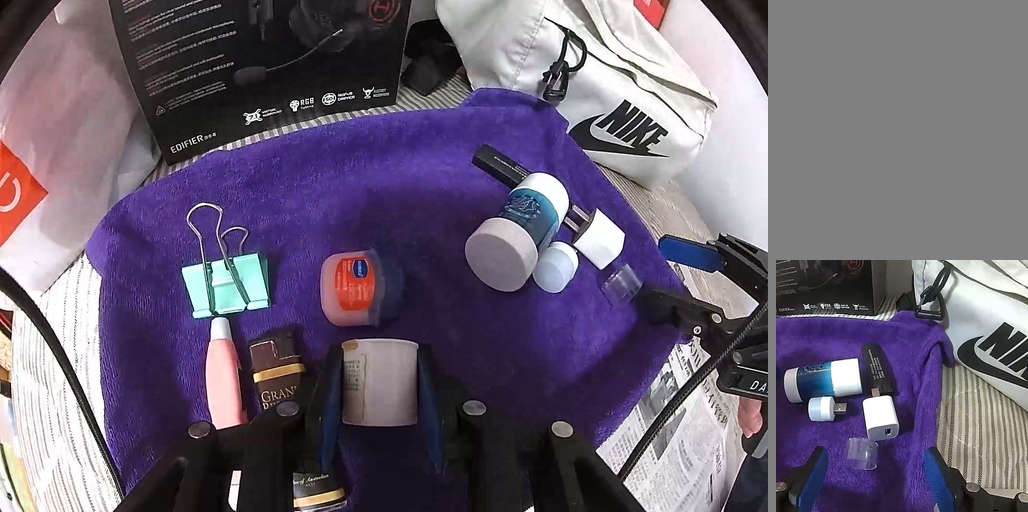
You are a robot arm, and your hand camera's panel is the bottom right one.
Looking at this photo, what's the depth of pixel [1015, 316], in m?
Somewhere near 0.141 metres.
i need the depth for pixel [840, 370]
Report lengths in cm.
It's roughly 16.3 centimetres from the lens.
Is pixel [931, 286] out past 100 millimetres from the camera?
yep
